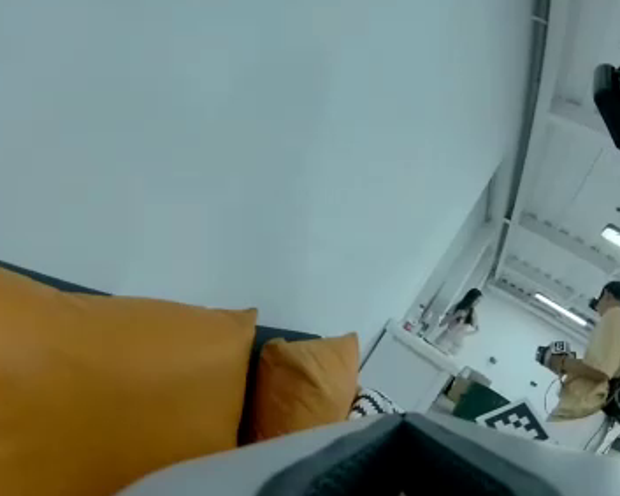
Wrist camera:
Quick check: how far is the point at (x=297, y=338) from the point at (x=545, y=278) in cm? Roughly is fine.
Approx. 459 cm
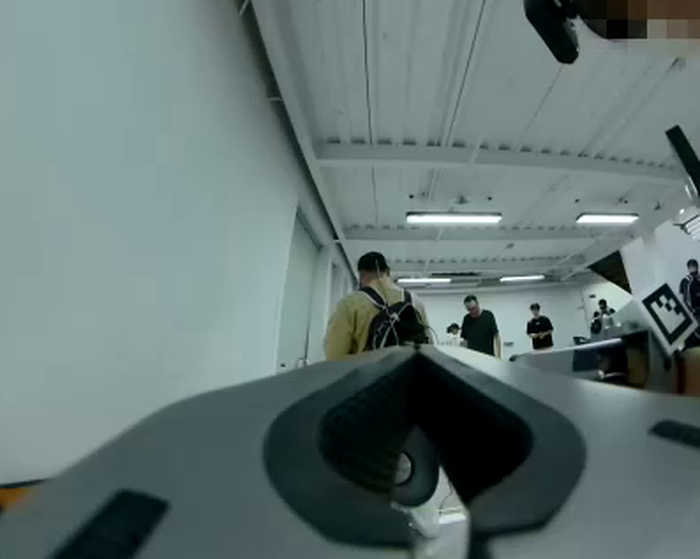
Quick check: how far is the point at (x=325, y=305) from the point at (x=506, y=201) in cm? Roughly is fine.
Approx. 270 cm
